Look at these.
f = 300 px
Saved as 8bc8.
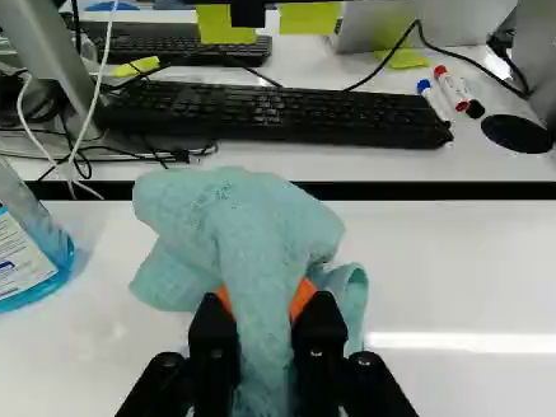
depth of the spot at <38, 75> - 32.3cm
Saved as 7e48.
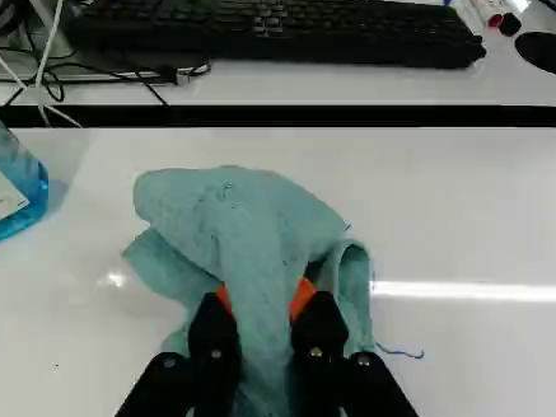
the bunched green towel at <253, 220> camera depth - 12.7cm
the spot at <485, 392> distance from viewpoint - 18.4cm
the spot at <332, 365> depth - 11.2cm
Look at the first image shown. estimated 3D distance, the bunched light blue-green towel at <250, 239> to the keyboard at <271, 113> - 30.7cm
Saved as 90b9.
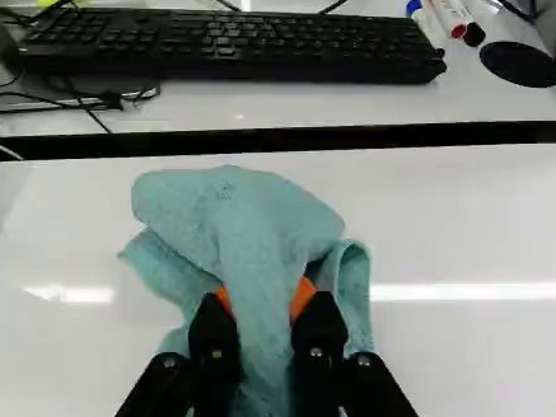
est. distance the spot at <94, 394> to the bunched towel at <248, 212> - 15.4cm
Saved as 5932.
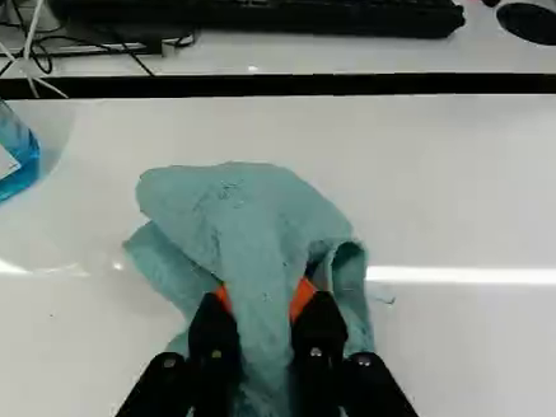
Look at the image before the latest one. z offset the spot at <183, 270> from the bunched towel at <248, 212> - 2.8cm
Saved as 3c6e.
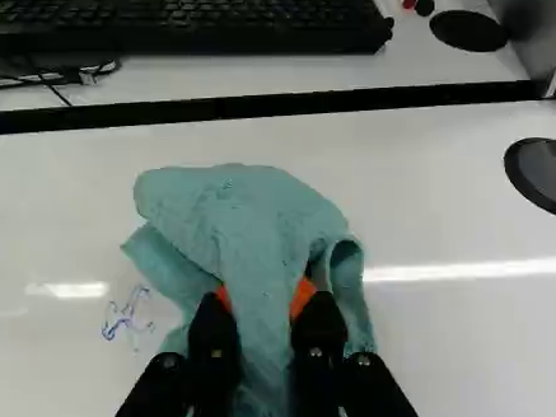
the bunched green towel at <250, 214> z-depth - 13.0cm
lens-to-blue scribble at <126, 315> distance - 19.8cm
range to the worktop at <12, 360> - 17.9cm
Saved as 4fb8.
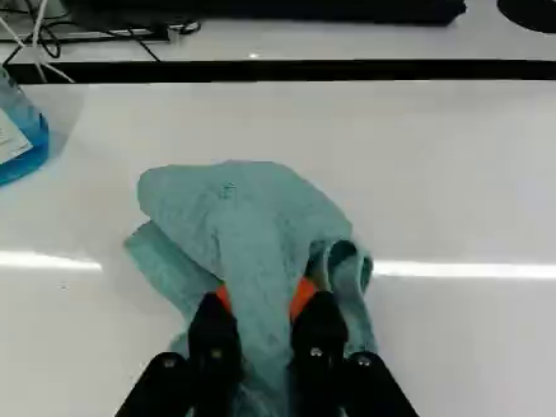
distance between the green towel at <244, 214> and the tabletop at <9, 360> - 19.3cm
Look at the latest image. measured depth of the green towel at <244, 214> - 12.9cm
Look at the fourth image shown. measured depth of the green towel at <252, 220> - 12.9cm
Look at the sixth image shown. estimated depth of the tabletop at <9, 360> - 17.9cm
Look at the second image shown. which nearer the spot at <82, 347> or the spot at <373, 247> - the spot at <82, 347>
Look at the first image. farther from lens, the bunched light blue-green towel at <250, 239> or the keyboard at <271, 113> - the keyboard
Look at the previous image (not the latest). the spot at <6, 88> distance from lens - 31.5cm
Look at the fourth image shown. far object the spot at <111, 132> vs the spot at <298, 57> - the spot at <298, 57>
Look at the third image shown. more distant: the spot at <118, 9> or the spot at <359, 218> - the spot at <118, 9>
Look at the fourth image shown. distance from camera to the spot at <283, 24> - 35.5cm
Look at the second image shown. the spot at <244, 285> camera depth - 11.6cm
